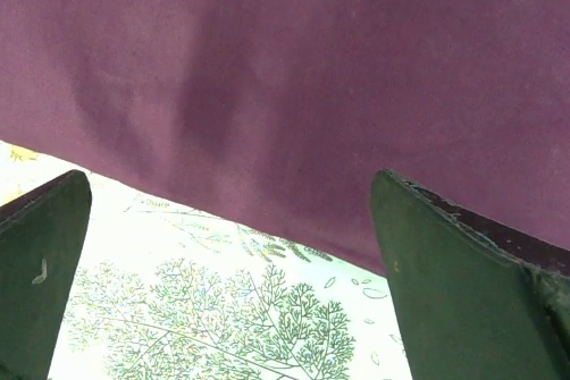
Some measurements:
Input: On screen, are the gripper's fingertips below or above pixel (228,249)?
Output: Above
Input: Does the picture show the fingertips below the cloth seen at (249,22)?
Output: Yes
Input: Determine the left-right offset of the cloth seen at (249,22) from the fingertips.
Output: Right: 9 millimeters
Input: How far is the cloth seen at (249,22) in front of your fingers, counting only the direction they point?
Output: Approx. 103 millimeters
